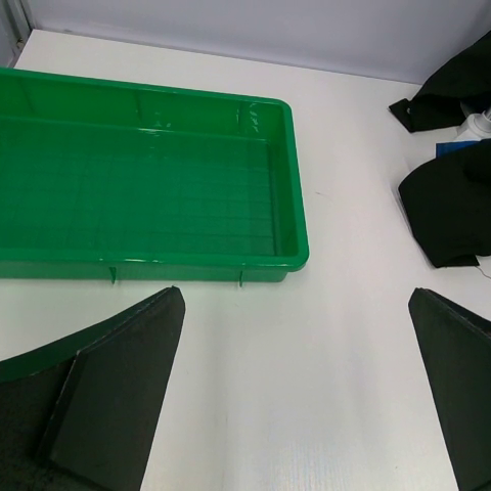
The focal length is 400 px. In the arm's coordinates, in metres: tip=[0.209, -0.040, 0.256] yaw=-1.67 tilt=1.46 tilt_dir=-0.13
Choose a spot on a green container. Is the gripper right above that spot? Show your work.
Green container: pixel (114, 181)
Where the gripper would land: (241, 426)
Gap right in the image ≈ -0.172 m
Gap up in the image ≈ 0.257 m
Image right, in the arm's axes = (cos(yaw), sin(yaw)) = (cos(-1.67), sin(-1.67)) = (-0.099, -0.995)
Image up, in the arm's axes = (-sin(yaw), cos(yaw)) = (0.995, -0.099)
Move = gap right · image right + gap up · image up = -0.172 · (-0.099, -0.995) + 0.257 · (0.995, -0.099) = (0.273, 0.146) m
New position = tip + move = (0.209, -0.040) + (0.273, 0.146) = (0.482, 0.106) m
Length of the move = √(0.273² + 0.146²) = 0.310 m
Lined up (within 0.02 m)? 0.310 ≥ 0.02, so no
